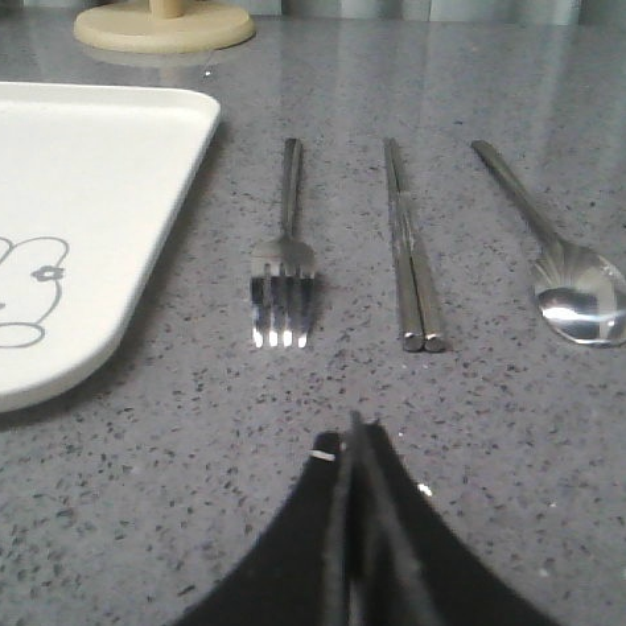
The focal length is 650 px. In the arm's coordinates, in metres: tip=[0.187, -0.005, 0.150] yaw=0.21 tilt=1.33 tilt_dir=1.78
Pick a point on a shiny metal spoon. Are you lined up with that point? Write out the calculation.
Shiny metal spoon: pixel (585, 300)
Going straight down, the gripper lands at: (361, 623)
Error right in the picture ≈ 0.086 m
Error up in the picture ≈ 0.123 m
Picture right, in the arm's axes = (cos(yaw), sin(yaw)) = (cos(0.21), sin(0.21)) = (0.978, 0.208)
Picture up, in the arm's axes = (-sin(yaw), cos(yaw)) = (-0.208, 0.978)
Move = error right * picture right + error up * picture up = 0.086 * (0.978, 0.208) + 0.123 * (-0.208, 0.978) = (0.059, 0.138) m
New position = tip + move = (0.187, -0.005) + (0.059, 0.138) = (0.246, 0.133) m
Distance to move = sqrt(0.059^2 + 0.138^2) = 0.150 m
Lined up (within 0.02 m)? 0.150 >= 0.02, so no
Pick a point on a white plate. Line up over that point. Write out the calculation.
White plate: pixel (57, 184)
Going straight down, the gripper lands at: (361, 623)
Error right in the picture ≈ -0.139 m
Error up in the picture ≈ 0.210 m
Picture right, in the arm's axes = (cos(yaw), sin(yaw)) = (cos(0.21), sin(0.21)) = (0.978, 0.208)
Picture up, in the arm's axes = (-sin(yaw), cos(yaw)) = (-0.208, 0.978)
Move = error right * picture right + error up * picture up = -0.139 * (0.978, 0.208) + 0.210 * (-0.208, 0.978) = (-0.180, 0.176) m
New position = tip + move = (0.187, -0.005) + (-0.180, 0.176) = (0.007, 0.171) m
Distance to move = sqrt((-0.180)^2 + 0.176^2) = 0.252 m
Already lined up (within 0.02 m)? 0.252 >= 0.02, so no
